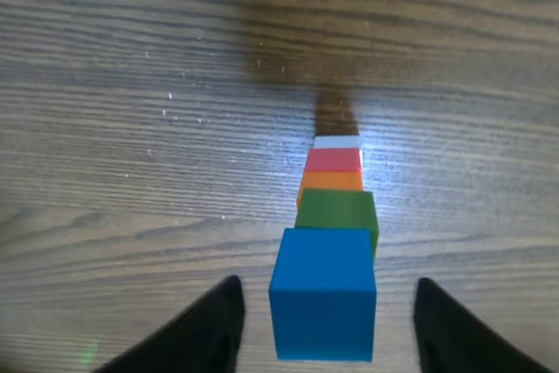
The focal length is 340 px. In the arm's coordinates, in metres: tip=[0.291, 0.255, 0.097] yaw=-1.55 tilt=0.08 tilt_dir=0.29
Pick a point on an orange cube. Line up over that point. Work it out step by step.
Orange cube: at (344, 180)
Where the gripper would land: (328, 294)
Gap right in the picture ≈ 0.003 m
Gap up in the picture ≈ 0.016 m
Picture right, in the arm's axes = (cos(yaw), sin(yaw)) = (cos(-1.55), sin(-1.55)) = (0.021, -1.000)
Picture up, in the arm's axes = (-sin(yaw), cos(yaw)) = (1.000, 0.021)
Move = gap right · picture right + gap up · picture up = 0.003 · (0.021, -1.000) + 0.016 · (1.000, 0.021) = (0.016, -0.003) m
Target = tip + move = (0.291, 0.255) + (0.016, -0.003) = (0.307, 0.252) m
Length of the move = √(0.016² + (-0.003)²) = 0.016 m
Lined up already (within 0.02 m)? 0.016 < 0.02, so yes
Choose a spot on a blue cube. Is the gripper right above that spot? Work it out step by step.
Blue cube: at (323, 293)
Where the gripper would land: (328, 294)
Gap right in the picture ≈ -0.002 m
Gap up in the picture ≈ 0.012 m
Picture right, in the arm's axes = (cos(yaw), sin(yaw)) = (cos(-1.55), sin(-1.55)) = (0.021, -1.000)
Picture up, in the arm's axes = (-sin(yaw), cos(yaw)) = (1.000, 0.021)
Move = gap right · picture right + gap up · picture up = -0.002 · (0.021, -1.000) + 0.012 · (1.000, 0.021) = (0.012, 0.002) m
Target = tip + move = (0.291, 0.255) + (0.012, 0.002) = (0.303, 0.257) m
Length of the move = √(0.012² + 0.002²) = 0.012 m
Lined up (within 0.02 m)? 0.012 < 0.02, so yes
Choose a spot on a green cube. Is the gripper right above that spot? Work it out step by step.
Green cube: at (332, 208)
Where the gripper would land: (328, 294)
Gap right in the picture ≈ -0.001 m
Gap up in the picture ≈ 0.015 m
Picture right, in the arm's axes = (cos(yaw), sin(yaw)) = (cos(-1.55), sin(-1.55)) = (0.021, -1.000)
Picture up, in the arm's axes = (-sin(yaw), cos(yaw)) = (1.000, 0.021)
Move = gap right · picture right + gap up · picture up = -0.001 · (0.021, -1.000) + 0.015 · (1.000, 0.021) = (0.015, 0.001) m
Target = tip + move = (0.291, 0.255) + (0.015, 0.001) = (0.306, 0.256) m
Length of the move = √(0.015² + 0.001²) = 0.015 m
Lined up (within 0.02 m)? 0.015 < 0.02, so yes
